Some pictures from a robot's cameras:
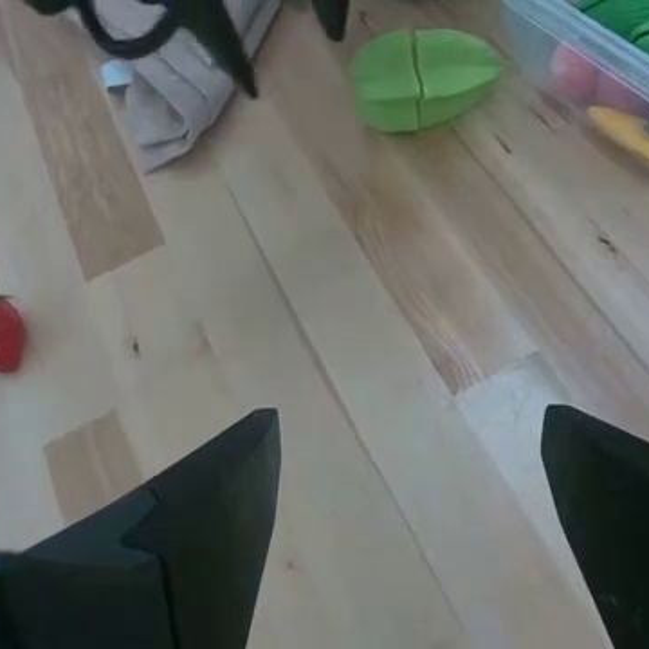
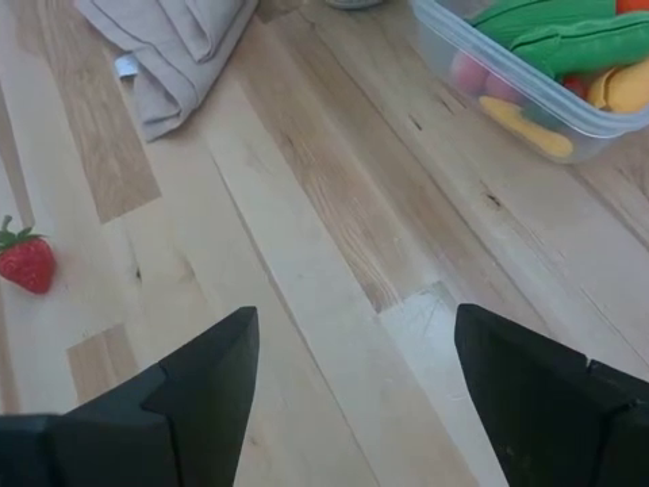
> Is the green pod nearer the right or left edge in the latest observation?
right
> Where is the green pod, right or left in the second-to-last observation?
right
